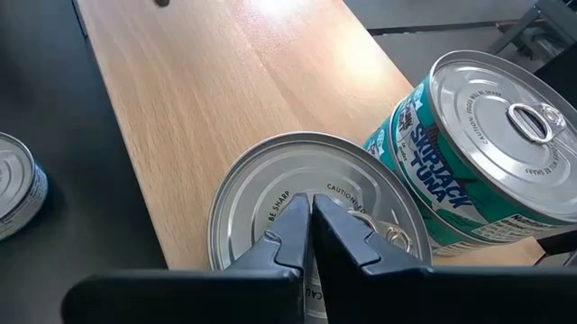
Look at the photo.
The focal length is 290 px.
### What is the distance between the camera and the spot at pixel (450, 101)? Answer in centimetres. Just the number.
11.3

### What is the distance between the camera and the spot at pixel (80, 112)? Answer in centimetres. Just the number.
27.9

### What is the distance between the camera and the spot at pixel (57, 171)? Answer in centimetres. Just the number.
24.9

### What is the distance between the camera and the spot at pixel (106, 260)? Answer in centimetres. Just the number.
23.2

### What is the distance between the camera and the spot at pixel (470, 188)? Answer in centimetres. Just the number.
10.3

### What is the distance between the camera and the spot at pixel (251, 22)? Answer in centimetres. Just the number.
19.6

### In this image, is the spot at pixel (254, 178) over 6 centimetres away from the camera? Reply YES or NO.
YES

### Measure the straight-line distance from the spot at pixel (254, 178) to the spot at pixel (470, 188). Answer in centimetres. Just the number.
7.8

